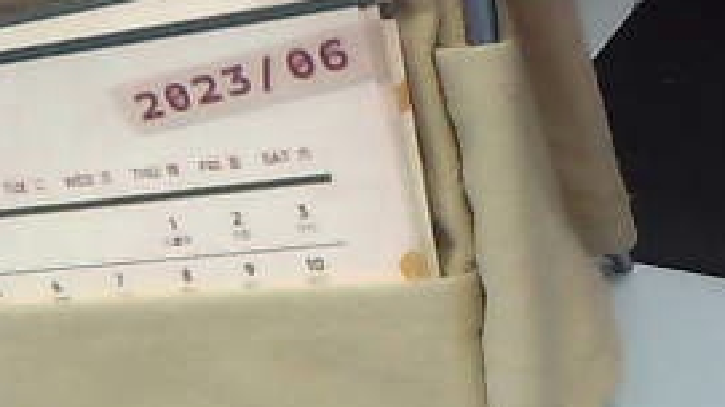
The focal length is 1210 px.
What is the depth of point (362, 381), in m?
0.215
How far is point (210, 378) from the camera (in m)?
0.226
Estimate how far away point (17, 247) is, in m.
0.230
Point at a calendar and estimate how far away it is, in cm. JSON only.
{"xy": [212, 137], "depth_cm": 20.7}
